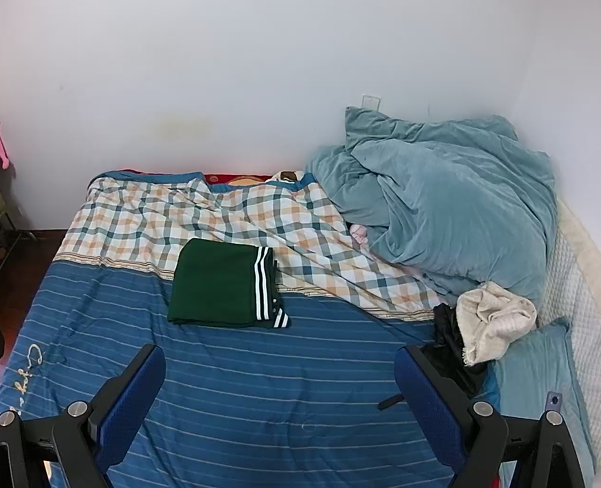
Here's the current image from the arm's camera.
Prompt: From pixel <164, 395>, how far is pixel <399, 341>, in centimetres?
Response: 99 centimetres

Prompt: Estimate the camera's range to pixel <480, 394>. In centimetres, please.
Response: 111 centimetres

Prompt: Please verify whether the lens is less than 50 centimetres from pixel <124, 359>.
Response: no

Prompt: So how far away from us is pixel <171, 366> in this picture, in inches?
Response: 36 inches

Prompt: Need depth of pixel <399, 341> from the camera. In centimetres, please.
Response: 117 centimetres

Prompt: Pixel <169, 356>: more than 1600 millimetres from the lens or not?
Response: no

